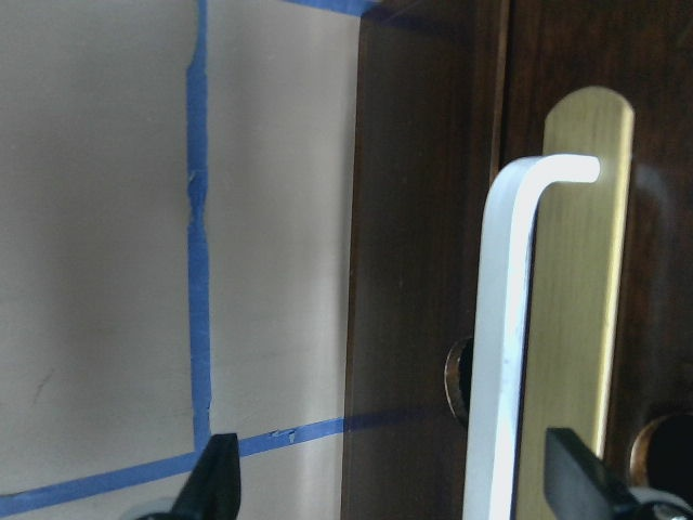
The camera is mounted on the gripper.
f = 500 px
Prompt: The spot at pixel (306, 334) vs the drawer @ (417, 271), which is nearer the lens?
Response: The drawer @ (417, 271)

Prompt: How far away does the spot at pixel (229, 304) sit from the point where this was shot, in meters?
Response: 0.257 m

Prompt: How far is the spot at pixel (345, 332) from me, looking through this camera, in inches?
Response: 11.6 in

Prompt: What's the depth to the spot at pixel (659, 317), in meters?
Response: 0.139 m

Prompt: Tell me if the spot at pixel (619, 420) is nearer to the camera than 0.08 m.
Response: No

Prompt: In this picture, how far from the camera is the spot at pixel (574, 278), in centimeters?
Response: 14.8 cm

